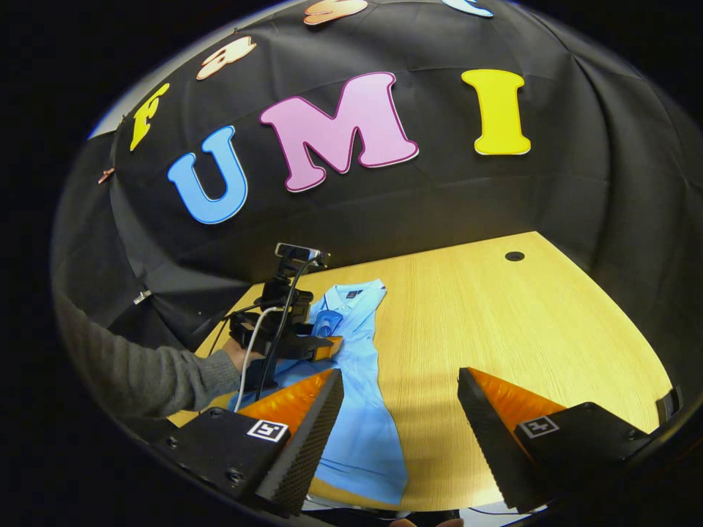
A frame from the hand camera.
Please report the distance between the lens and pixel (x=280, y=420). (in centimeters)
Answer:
about 8.2 cm
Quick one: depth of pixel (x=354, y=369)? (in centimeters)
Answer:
about 36.9 cm
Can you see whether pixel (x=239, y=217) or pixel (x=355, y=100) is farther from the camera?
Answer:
pixel (x=239, y=217)
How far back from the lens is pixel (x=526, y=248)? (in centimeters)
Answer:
about 50.9 cm
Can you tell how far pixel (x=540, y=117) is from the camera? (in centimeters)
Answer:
about 34.6 cm
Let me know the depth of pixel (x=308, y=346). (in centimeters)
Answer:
about 34.3 cm
